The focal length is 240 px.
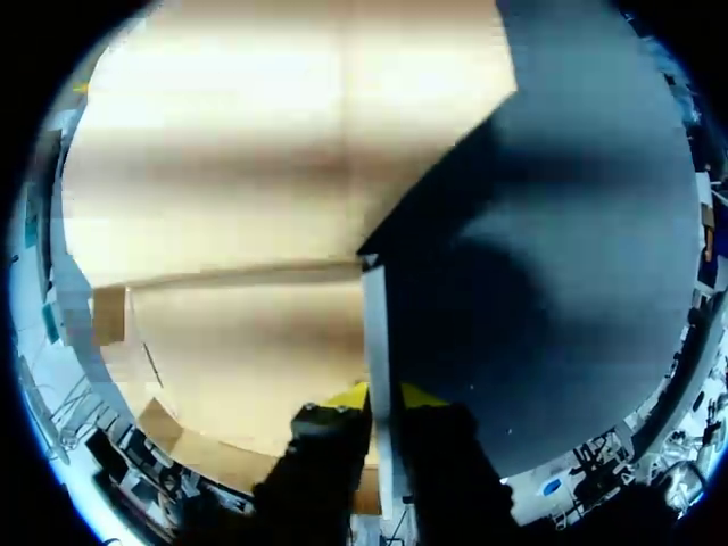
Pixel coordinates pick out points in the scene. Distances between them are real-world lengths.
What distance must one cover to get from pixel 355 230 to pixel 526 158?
8.4cm

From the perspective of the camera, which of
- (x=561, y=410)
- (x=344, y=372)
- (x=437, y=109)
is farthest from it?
(x=561, y=410)

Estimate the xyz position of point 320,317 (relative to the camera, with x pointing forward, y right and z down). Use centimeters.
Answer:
(9.7, -2.5, 1.1)

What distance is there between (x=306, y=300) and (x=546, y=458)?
0.876 feet

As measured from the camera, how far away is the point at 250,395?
0.113 metres

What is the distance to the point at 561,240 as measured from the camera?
0.298 ft

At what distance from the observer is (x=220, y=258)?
0.094 meters

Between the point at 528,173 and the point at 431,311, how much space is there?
0.078 m

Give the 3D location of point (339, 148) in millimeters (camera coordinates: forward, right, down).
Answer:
(82, -16, -58)

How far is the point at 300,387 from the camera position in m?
0.109

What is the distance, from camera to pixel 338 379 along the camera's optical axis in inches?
4.19

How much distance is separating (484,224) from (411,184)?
1.36 inches

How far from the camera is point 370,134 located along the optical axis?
0.080 meters

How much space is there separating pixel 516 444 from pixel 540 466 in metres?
0.094

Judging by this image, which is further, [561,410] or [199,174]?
[561,410]

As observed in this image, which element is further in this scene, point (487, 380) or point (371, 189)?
point (487, 380)

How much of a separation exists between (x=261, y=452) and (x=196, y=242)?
0.146 meters

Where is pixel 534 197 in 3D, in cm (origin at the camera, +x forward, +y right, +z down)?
(8.6, 7.0, -4.3)

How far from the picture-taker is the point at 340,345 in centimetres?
10.1

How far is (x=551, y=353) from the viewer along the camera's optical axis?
11.0 centimetres

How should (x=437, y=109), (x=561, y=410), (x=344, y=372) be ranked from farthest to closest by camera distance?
(x=561, y=410), (x=344, y=372), (x=437, y=109)

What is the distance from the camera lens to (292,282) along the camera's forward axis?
9.3 centimetres

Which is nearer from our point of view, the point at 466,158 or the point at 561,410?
the point at 466,158
